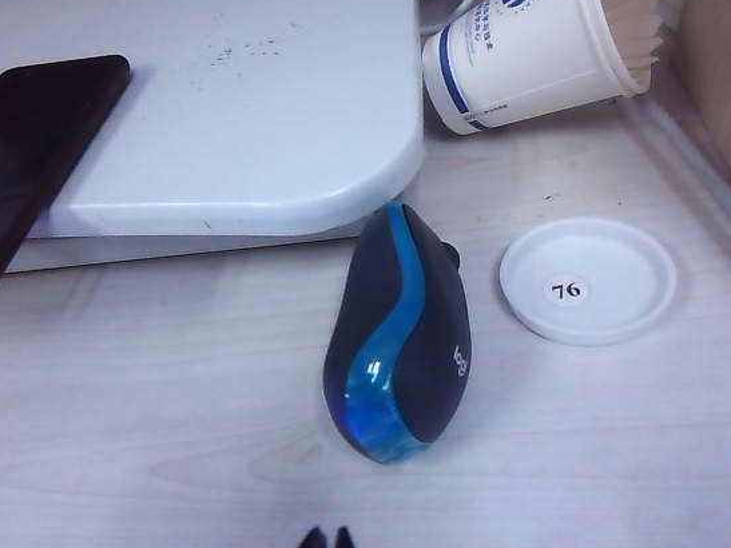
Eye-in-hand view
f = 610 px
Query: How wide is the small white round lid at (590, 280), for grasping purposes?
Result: About 7.0 cm.
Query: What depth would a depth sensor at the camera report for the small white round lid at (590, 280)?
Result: I'd say 25.1 cm.
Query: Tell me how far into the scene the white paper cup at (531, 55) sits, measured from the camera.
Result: Roughly 27.1 cm.
